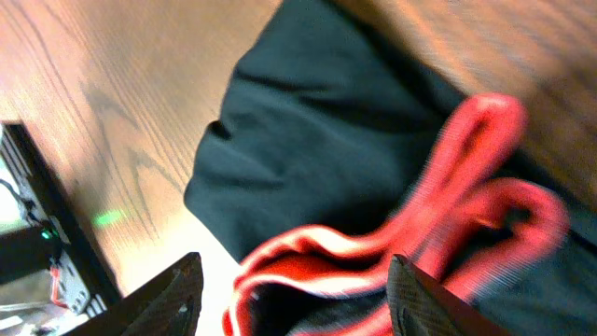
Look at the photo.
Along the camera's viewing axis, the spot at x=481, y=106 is 15.1 cm out.
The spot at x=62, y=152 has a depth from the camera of 41.1 cm.
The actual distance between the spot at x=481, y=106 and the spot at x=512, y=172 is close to 4.0 cm.
